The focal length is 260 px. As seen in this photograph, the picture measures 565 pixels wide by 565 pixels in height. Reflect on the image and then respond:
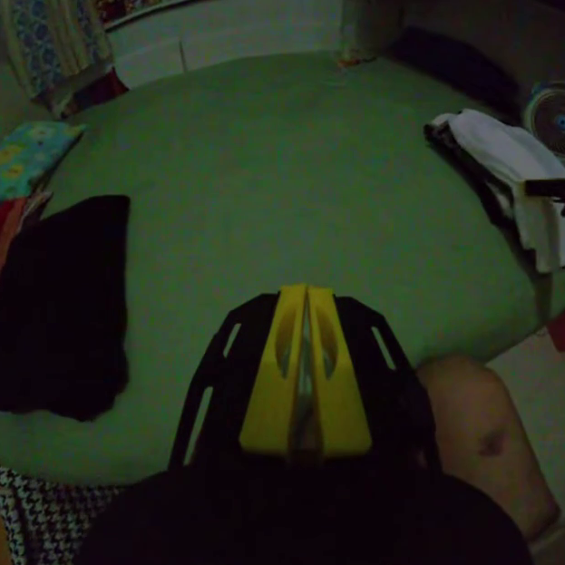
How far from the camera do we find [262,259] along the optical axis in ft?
1.48

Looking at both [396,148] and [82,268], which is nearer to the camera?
[82,268]

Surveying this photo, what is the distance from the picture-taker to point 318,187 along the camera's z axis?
0.54 meters

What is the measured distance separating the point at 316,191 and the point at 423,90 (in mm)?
983

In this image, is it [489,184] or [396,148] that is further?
[396,148]

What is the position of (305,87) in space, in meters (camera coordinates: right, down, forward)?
(0.071, -0.803, 0.886)

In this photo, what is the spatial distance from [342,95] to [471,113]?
0.55 meters

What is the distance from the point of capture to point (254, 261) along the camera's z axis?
0.45m

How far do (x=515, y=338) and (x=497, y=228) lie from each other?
10.22 inches

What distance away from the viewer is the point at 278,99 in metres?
0.82

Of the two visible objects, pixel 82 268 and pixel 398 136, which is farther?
pixel 398 136

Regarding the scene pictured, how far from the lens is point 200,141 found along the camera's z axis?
695 mm

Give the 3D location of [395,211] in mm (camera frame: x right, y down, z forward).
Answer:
(227, -148, 480)

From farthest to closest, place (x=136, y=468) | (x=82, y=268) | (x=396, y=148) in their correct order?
(x=396, y=148) > (x=82, y=268) > (x=136, y=468)

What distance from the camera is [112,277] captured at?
42.6 cm

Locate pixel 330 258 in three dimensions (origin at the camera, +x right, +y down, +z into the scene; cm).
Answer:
(8.2, -4.3, 43.7)

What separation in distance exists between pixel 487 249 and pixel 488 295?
11.2cm

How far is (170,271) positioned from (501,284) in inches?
24.63

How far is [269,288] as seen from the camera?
1.359ft

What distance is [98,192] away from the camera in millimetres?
630

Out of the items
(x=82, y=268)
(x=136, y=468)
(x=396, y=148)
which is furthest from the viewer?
(x=396, y=148)

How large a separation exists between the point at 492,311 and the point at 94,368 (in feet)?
2.21

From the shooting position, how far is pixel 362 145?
2.021ft
